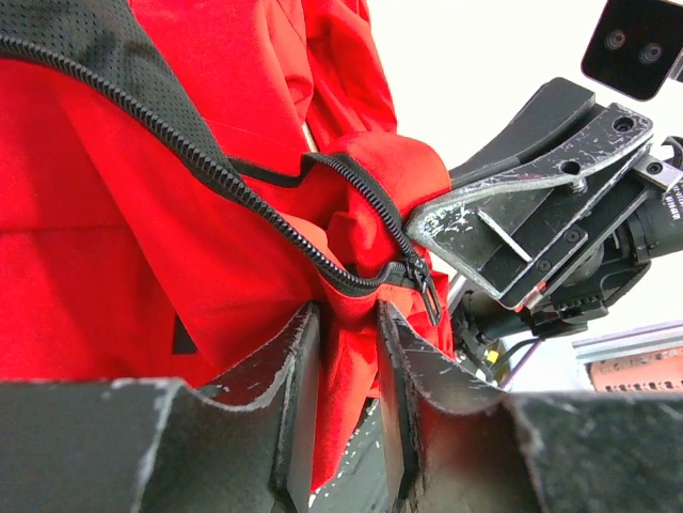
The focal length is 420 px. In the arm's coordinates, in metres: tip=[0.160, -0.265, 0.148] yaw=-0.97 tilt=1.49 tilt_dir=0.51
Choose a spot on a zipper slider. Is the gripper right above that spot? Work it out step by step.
Zipper slider: at (418, 269)
Going straight down, the gripper lands at: (349, 310)
Gap right in the image ≈ 0.015 m
Gap up in the image ≈ 0.014 m
Image right, in the arm's axes = (cos(yaw), sin(yaw)) = (cos(-0.97), sin(-0.97)) = (0.565, -0.825)
Image up, in the arm's axes = (-sin(yaw), cos(yaw)) = (0.825, 0.565)
Move = gap right × image right + gap up × image up = 0.015 × (0.565, -0.825) + 0.014 × (0.825, 0.565) = (0.020, -0.004) m
New position = tip + move = (0.160, -0.265) + (0.020, -0.004) = (0.180, -0.269) m
Distance to move = √(0.020² + (-0.004)²) = 0.02040 m
Lined up (within 0.02 m)? 0.02040 ≥ 0.02, so no
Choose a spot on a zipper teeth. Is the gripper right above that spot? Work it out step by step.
Zipper teeth: at (231, 186)
Going straight down, the gripper lands at: (349, 310)
Gap right in the image ≈ -0.057 m
Gap up in the image ≈ 0.016 m
Image right, in the arm's axes = (cos(yaw), sin(yaw)) = (cos(-0.97), sin(-0.97)) = (0.565, -0.825)
Image up, in the arm's axes = (-sin(yaw), cos(yaw)) = (0.825, 0.565)
Move = gap right × image right + gap up × image up = -0.057 × (0.565, -0.825) + 0.016 × (0.825, 0.565) = (-0.019, 0.056) m
New position = tip + move = (0.160, -0.265) + (-0.019, 0.056) = (0.141, -0.209) m
Distance to move = √((-0.019)² + 0.056²) = 0.059 m
Lined up (within 0.02 m)? 0.059 ≥ 0.02, so no
